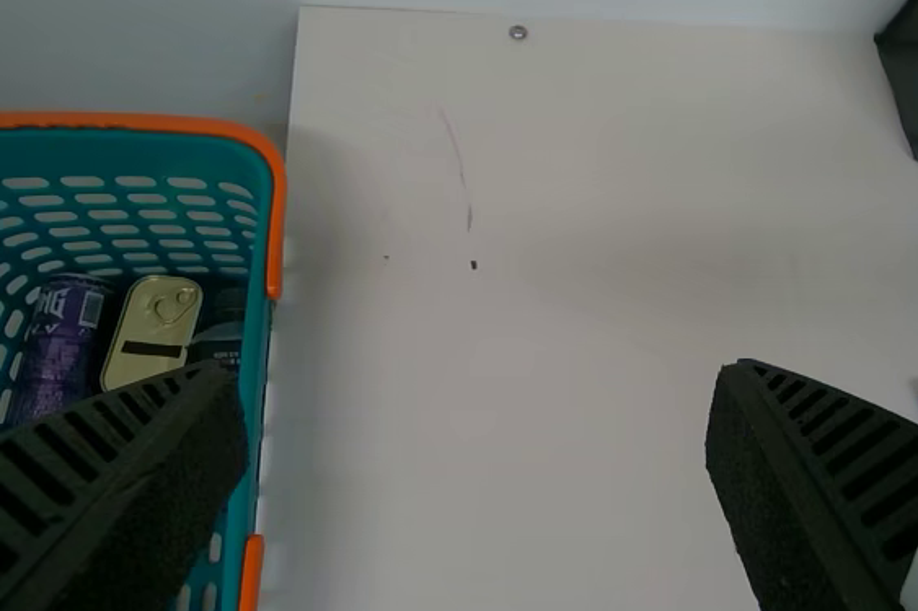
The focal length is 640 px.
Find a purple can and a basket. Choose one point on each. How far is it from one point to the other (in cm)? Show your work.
Purple can: at (59, 344), depth: about 46.2 cm
Basket: at (121, 197), depth: about 44.5 cm
Gap in the image plane: about 11.9 cm
Depth gap = 46.2 - 44.5 = 1.7 cm
Total distance = sqrt(gap in the image plane^2 + depth gap^2) = sqrt(11.9^2 + 1.7^2) = 12.0 cm
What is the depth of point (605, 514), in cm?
38.0
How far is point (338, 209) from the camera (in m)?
0.44
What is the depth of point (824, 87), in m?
0.53
